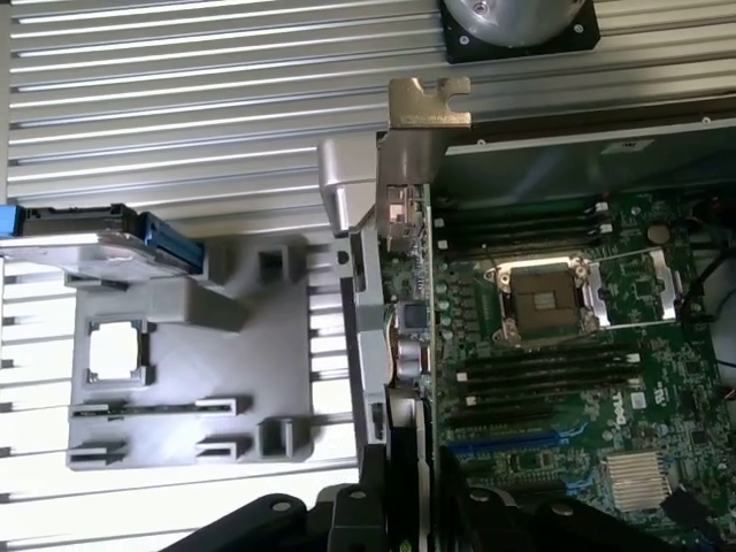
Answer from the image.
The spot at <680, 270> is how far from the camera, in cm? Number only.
40.9
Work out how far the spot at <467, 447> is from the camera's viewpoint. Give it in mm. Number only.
385
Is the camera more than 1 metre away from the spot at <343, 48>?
nope
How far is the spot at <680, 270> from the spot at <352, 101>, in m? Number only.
0.352
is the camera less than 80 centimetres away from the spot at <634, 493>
yep
